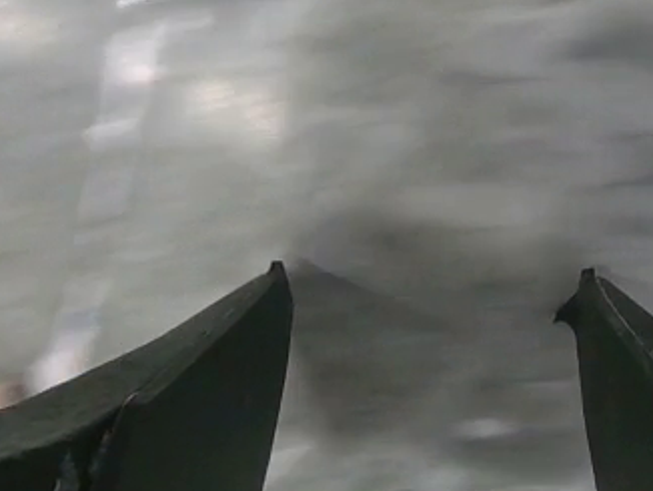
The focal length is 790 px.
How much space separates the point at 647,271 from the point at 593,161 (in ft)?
0.080

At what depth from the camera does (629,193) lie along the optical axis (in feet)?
0.452

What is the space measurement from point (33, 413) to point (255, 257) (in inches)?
2.77

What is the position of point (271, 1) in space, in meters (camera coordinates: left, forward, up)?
(0.009, 0.138, 0.043)

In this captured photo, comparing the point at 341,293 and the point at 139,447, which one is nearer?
the point at 139,447

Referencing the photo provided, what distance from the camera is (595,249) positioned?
0.143 meters

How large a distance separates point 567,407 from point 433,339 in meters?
0.031

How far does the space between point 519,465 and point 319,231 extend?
6.5cm

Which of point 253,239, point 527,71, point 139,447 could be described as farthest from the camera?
point 253,239

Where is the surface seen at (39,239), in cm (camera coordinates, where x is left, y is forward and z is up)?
(5.5, 16.3, 0.2)

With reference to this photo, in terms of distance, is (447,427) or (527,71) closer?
(527,71)

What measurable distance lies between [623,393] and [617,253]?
0.048 m

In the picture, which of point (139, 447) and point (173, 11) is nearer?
point (139, 447)

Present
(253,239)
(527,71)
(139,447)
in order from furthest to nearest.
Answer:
(253,239) → (527,71) → (139,447)

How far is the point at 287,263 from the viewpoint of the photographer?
156 mm

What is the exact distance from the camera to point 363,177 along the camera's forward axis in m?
0.146

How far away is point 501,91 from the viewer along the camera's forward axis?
136 mm

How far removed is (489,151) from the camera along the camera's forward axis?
5.52 inches

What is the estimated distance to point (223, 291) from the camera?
0.525ft

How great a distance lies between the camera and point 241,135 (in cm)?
14.8

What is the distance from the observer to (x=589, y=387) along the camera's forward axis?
0.130 m

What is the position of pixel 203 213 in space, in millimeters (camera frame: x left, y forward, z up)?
(23, 155, 6)

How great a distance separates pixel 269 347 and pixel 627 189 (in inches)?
2.74
